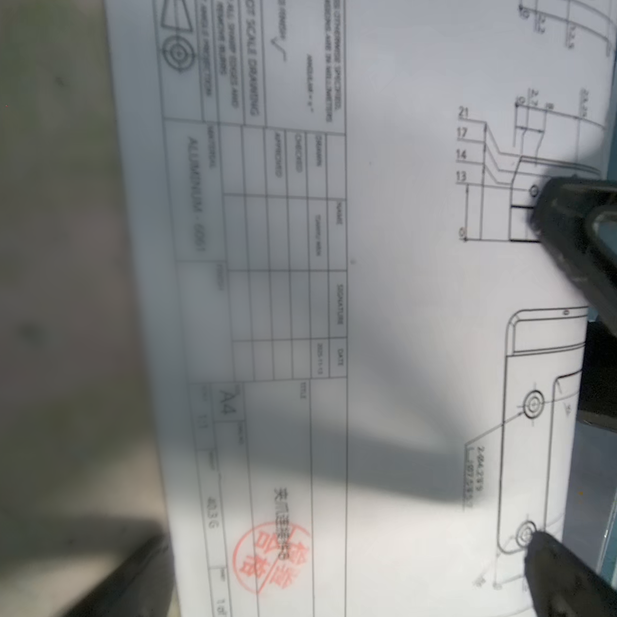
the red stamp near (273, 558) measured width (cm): 2.1
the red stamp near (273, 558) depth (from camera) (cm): 10.1
